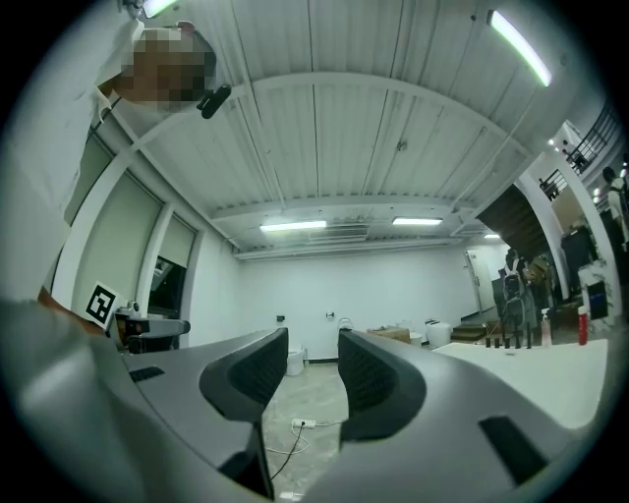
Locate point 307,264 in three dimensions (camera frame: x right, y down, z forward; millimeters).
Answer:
(-209, 292, 3733)

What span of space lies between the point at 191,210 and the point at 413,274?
5.15m

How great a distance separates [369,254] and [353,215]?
1.33 meters

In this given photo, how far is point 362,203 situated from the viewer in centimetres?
231.6

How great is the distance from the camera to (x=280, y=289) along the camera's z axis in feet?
11.59

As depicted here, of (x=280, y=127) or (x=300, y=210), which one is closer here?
(x=280, y=127)

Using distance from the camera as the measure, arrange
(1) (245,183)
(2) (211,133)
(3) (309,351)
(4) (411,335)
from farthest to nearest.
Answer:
(3) (309,351) → (4) (411,335) → (1) (245,183) → (2) (211,133)

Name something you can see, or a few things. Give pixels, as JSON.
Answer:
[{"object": "white power strip", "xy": [304, 422]}]

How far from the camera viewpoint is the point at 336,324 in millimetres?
3186

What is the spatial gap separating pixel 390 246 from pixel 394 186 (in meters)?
1.64

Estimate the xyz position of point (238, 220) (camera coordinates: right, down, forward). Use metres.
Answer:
(-1.549, -0.659, 2.758)

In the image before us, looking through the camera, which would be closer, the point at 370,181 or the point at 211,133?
the point at 211,133

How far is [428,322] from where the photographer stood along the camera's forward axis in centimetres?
294.1

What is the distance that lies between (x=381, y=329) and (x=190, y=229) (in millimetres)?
4313

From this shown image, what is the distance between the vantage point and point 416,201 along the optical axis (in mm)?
2310

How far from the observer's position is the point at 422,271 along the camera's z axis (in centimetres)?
352.5

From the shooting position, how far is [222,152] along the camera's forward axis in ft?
4.89

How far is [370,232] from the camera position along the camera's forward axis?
350.0 cm
